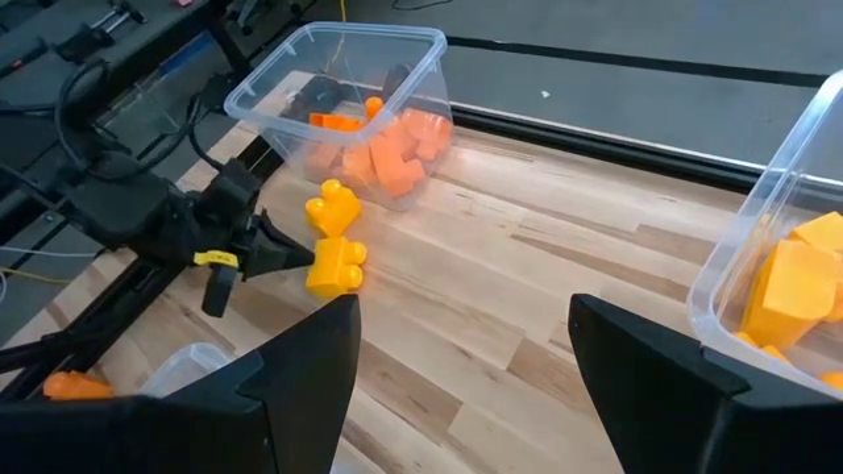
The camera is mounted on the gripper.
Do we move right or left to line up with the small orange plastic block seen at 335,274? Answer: Left.
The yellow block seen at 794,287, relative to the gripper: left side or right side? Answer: Right.
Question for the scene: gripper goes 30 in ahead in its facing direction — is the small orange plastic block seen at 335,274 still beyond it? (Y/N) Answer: N.
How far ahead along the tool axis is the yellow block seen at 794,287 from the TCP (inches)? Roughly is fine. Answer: 7 in.
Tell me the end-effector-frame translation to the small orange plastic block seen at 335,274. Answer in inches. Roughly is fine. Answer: Left by 5 in, down by 6 in, forward by 13 in.
